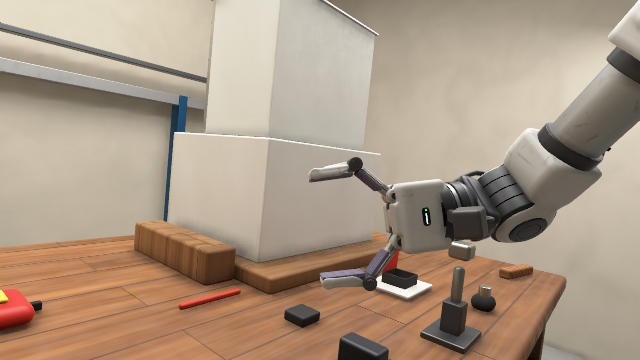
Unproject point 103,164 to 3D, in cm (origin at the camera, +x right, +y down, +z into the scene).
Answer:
(-138.2, -9.9, 234.3)

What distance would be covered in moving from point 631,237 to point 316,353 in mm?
2454

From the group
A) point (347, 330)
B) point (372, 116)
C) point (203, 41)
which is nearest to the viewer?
point (347, 330)

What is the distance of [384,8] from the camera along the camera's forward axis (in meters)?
3.265

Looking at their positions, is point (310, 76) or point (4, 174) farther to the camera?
point (4, 174)

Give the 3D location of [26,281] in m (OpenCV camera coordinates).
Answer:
(-0.588, 0.203, 0.735)

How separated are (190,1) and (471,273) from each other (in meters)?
2.616

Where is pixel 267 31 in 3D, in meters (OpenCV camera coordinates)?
(-0.132, -0.373, 0.922)

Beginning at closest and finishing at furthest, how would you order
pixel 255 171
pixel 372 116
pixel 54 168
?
1. pixel 255 171
2. pixel 54 168
3. pixel 372 116

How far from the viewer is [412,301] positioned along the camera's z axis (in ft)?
2.757

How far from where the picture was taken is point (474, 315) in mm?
794

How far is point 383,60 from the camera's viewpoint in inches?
128.40

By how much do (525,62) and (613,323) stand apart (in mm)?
1753

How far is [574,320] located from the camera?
92.43 inches

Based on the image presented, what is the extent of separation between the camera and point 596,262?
2.282 meters

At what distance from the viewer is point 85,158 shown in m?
2.260

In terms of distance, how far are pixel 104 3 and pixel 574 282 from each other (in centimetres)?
342.1

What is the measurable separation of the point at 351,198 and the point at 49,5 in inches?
82.69

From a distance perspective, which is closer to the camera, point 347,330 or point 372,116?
point 347,330

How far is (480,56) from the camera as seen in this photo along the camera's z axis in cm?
274.1

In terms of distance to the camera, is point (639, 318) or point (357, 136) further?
point (639, 318)

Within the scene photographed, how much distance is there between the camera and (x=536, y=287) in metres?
1.049

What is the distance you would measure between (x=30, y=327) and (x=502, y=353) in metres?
0.769
